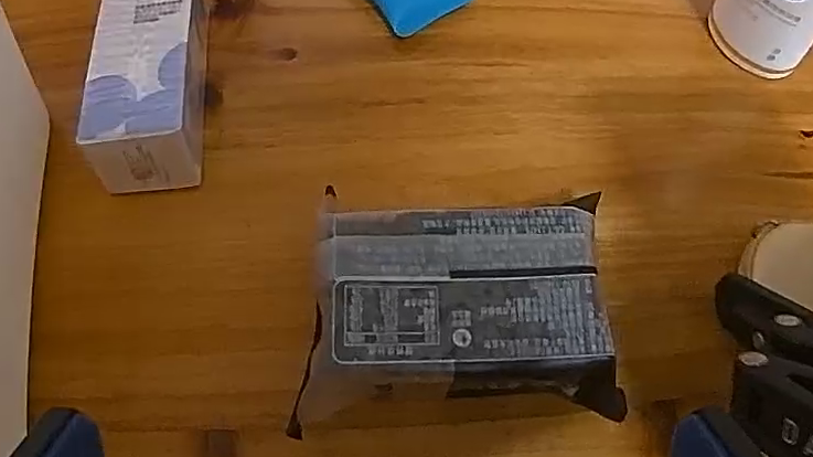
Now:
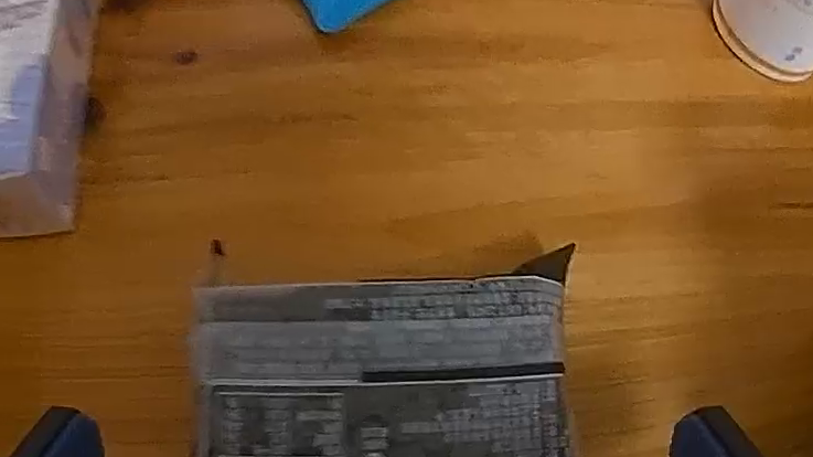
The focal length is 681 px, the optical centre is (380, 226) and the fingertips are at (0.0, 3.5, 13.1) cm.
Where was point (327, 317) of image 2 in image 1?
[423, 232]
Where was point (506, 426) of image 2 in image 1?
[557, 311]
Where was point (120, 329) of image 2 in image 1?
[243, 259]
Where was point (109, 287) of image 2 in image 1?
[233, 227]
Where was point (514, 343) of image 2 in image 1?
[560, 252]
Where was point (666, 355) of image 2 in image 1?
[675, 283]
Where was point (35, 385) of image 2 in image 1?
[170, 303]
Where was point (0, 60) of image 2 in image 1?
[146, 45]
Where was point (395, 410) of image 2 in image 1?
[475, 299]
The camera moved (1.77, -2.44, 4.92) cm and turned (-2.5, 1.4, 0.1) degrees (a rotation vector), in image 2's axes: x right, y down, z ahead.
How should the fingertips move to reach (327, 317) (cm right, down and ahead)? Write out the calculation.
In image 1: (423, 232)
Lens distortion: small
Corrected for the turn = (423, 232) rotated by (2.5, -1.4, -0.1) degrees = (406, 202)
Parallax in y = 202 - 317 = -115 px
Pixels from centre = 202 - 226 = -24 px
Depth = (focal length * move down - pixels from centre * move ahead) / parallax = (681 * (-2.44) - (-24) * 4.92) / (-115) = (-1661.64 - (-118.08)) / (-115) = -1543.56 / (-115) = 13.4 cm
Right of the camera = (x - centre x) * depth / focal length = (327 - 380) * 13.4 / 681 = -1.0 cm
Down from the camera = (y - centre y) * depth / focal length = (317 - 226) * 13.4 / 681 = 1.8 cm
From the fingertips = (right, down, depth) - fingertips = (-1.0, 1.8, 13.4) - (0.0, 3.5, 13.1) = (-1.0, -1.7, 0.3) cm
If I closed now, would that point be between the fingertips? maybe
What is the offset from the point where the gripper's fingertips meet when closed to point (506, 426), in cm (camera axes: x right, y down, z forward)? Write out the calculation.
In image 1: (557, 311)
Lens distortion: small
Corrected for the turn = (557, 311) rotated by (2.5, -1.4, -0.1) degrees = (539, 280)
Parallax in y = 280 - 426 = -146 px
Pixels from centre = 280 - 226 = 54 px
Depth = (focal length * move down - pixels from centre * move ahead) / parallax = (681 * (-2.44) - 54 * 4.92) / (-146) = (-1661.64 - 265.68) / (-146) = -1927.32 / (-146) = 13.2 cm
Right of the camera: about 2.6 cm
Down from the camera: about 4.0 cm
From the fingertips = (right, down, depth) - fingertips = (2.6, 4.0, 13.2) - (0.0, 3.5, 13.1) = (2.6, 0.5, 0.1) cm
If I closed now, would that point be between the fingertips? maybe
